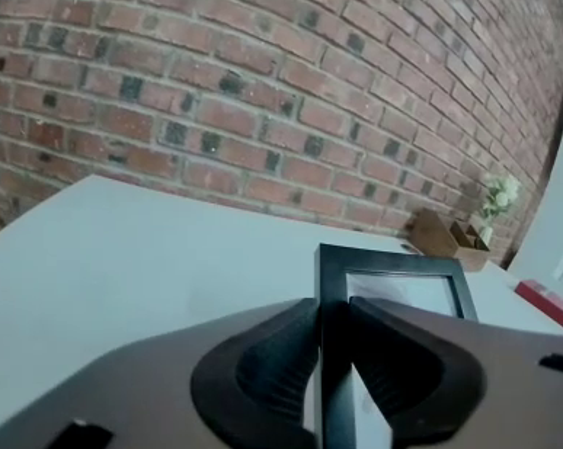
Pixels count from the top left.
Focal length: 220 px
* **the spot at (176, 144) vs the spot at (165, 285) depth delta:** 6.1 inches.
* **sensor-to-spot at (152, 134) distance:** 14.2 inches.
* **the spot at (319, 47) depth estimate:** 13.0 inches.
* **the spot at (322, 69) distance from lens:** 13.9 inches.
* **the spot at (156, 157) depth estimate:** 15.0 inches.
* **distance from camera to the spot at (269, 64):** 13.3 inches.
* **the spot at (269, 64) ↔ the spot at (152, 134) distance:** 9.6 inches.
